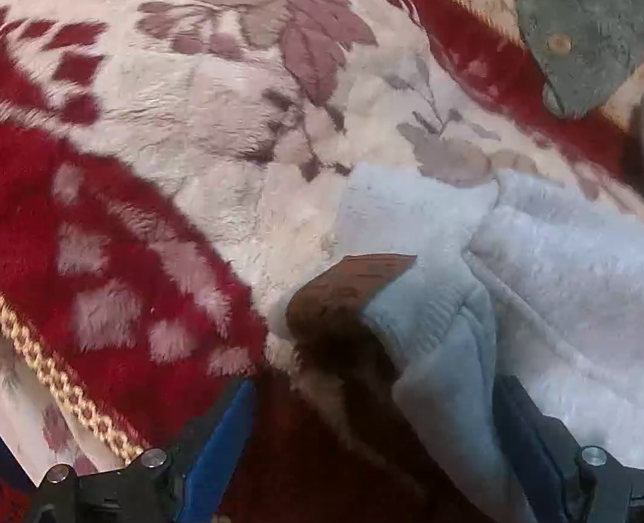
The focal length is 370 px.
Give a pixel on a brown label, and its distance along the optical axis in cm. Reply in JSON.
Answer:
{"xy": [352, 287], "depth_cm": 11.0}

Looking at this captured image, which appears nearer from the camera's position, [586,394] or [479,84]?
[586,394]

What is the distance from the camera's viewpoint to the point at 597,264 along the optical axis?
112mm

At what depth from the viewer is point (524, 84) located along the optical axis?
0.330 meters

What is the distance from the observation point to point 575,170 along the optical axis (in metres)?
0.264

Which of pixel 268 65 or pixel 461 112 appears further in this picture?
pixel 461 112

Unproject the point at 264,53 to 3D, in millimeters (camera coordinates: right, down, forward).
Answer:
(-36, -120, 188)

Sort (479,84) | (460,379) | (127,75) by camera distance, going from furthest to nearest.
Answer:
(479,84)
(127,75)
(460,379)

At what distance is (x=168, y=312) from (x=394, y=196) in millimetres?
102

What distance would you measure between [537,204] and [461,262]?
0.058 m

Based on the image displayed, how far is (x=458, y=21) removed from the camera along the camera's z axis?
1.100ft

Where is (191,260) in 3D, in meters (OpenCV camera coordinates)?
(-0.056, -0.001, 0.153)

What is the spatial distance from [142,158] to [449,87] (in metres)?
0.283

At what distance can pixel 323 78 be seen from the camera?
0.216m

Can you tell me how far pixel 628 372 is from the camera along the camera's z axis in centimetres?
10.4

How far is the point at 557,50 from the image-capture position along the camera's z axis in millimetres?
301

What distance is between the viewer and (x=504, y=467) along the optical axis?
3.13 inches

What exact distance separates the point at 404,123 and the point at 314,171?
0.310 ft
